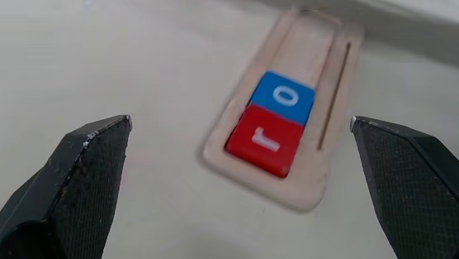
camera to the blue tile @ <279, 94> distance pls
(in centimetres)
The depth is 18.2 centimetres.
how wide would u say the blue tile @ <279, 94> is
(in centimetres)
Close to 3.2 centimetres.
